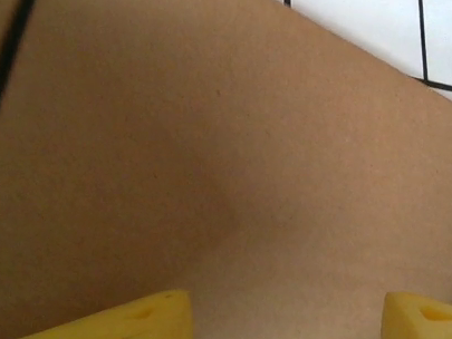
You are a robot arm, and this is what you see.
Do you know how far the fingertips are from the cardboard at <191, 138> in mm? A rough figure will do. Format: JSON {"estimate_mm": 72}
